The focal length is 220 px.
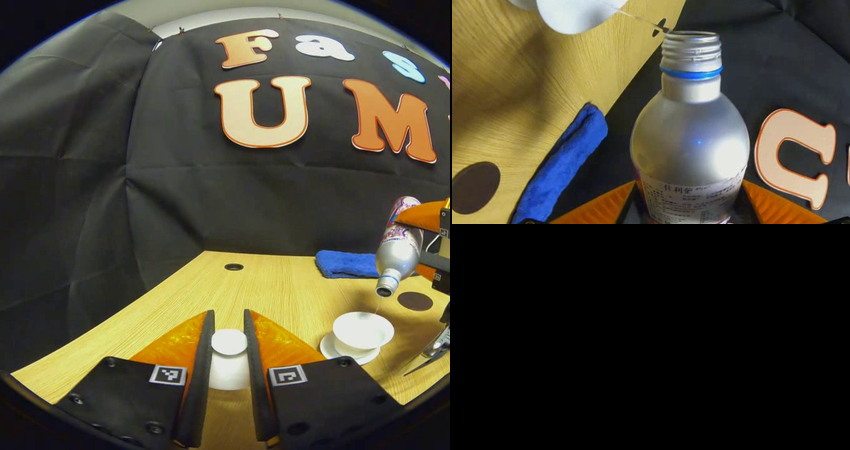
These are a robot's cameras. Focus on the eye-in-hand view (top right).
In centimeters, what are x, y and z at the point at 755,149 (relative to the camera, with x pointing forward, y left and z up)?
(46.9, -24.2, -10.6)

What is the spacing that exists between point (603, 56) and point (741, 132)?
0.286 metres

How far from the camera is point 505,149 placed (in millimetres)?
205

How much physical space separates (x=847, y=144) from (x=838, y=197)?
21.2cm

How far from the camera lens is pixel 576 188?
1.375 ft

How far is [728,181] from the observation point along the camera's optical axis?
0.307 ft

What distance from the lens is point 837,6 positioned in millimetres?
437

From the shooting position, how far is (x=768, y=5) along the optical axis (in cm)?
57.4

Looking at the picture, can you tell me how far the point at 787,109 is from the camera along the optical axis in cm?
52.0

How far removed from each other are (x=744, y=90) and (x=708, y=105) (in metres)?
0.495

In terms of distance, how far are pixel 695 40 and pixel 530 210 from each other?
0.370 metres

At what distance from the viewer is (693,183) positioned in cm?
9.0

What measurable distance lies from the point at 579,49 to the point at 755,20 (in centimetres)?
58.9

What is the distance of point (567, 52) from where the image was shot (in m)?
0.236

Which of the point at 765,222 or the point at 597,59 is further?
the point at 597,59

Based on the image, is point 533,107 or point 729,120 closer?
point 729,120

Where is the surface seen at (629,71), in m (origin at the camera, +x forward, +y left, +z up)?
(0.486, 0.051, 0.104)

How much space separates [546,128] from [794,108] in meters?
0.601

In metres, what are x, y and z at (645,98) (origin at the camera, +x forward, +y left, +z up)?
(0.512, 0.013, 0.035)

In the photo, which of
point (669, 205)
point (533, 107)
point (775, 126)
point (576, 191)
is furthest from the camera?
point (775, 126)

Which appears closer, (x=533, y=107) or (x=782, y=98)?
(x=533, y=107)

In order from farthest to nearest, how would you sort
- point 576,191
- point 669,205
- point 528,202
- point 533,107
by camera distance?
1. point 576,191
2. point 528,202
3. point 533,107
4. point 669,205

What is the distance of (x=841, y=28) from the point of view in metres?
0.498
